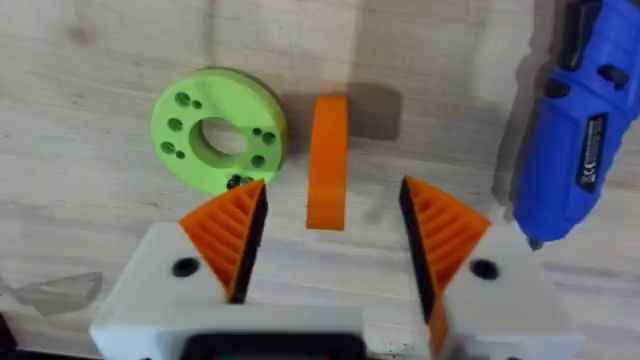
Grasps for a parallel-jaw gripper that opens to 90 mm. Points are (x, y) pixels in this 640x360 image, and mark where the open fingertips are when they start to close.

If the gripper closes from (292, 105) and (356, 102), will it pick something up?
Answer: No

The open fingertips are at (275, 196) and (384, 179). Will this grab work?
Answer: Yes

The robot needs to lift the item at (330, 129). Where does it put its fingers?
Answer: [[289, 165], [365, 168]]

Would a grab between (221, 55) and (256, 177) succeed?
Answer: Yes

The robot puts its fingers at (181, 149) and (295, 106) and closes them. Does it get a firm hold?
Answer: No

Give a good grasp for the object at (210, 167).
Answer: [[153, 79], [223, 126]]

